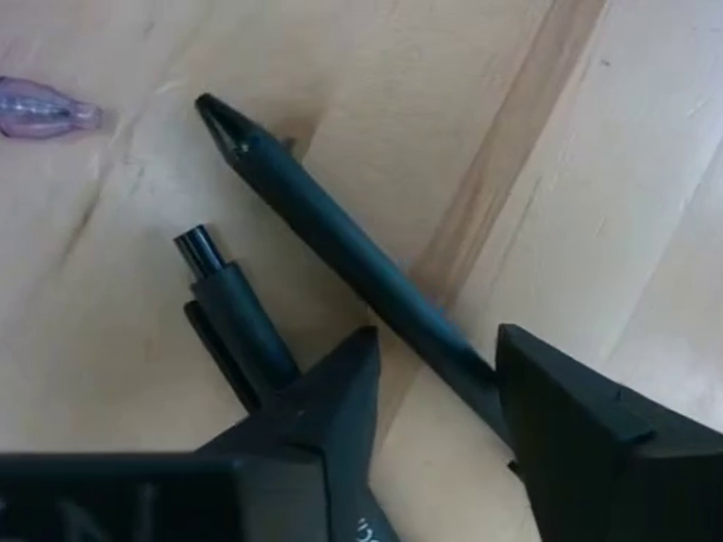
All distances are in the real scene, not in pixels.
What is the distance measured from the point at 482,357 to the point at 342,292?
0.033 metres

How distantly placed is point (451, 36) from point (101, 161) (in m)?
0.066

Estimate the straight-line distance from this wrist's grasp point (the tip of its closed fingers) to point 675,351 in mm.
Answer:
56

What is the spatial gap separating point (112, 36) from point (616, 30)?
93 millimetres

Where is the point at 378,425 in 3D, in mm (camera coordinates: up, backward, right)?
(-32, -103, 4)

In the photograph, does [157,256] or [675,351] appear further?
[675,351]

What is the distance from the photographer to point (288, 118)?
8.9cm

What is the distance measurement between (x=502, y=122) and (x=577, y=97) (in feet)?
0.057

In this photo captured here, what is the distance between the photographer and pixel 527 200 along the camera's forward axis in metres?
0.099

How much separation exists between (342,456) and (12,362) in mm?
64

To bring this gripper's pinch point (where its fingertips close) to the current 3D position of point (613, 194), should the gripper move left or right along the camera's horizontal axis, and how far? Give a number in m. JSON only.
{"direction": "right", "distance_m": 0.035}

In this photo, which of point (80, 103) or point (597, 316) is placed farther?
point (597, 316)

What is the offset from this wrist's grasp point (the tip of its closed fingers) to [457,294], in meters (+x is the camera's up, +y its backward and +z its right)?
(0.014, 0.008, 0.000)

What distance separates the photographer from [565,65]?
0.309 feet

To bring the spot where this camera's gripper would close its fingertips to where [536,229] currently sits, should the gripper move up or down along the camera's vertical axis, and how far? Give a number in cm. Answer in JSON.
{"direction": "up", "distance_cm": 2.7}

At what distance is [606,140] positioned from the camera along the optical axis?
0.099 meters

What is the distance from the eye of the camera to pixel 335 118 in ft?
0.295

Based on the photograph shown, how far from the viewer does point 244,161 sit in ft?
0.282

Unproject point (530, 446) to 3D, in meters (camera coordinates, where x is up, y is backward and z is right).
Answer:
(-0.031, -0.085, 0.030)

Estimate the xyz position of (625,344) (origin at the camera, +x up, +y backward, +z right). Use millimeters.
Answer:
(-17, -109, 61)

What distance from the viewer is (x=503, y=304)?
0.102m

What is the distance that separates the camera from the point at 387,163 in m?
0.093

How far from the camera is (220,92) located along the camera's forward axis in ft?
0.284

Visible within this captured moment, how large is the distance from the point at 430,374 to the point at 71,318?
2.67 inches

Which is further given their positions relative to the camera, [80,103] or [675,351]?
[675,351]
